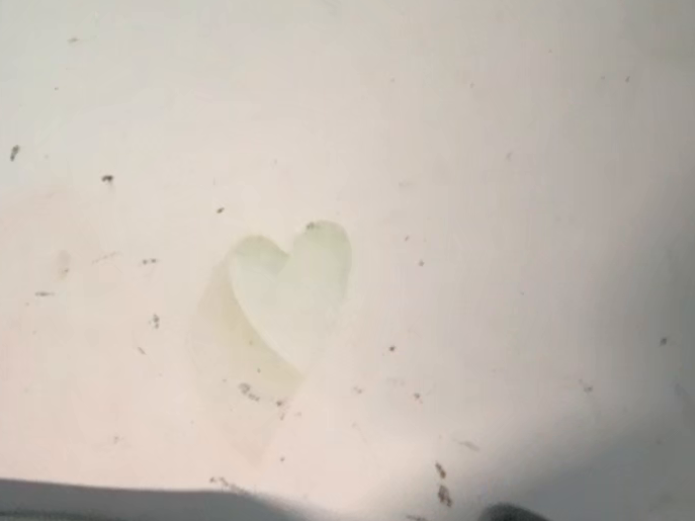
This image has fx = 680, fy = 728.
The spot at (281,357) lies at roughly 6.6in from the camera.
When the spot at (241,259) and the spot at (691,471) are compared by camera distance, the farther is the spot at (241,259).
The camera sees the spot at (257,500) at a depth of 6.5in.
The depth of the spot at (399,136) is 6.3in.
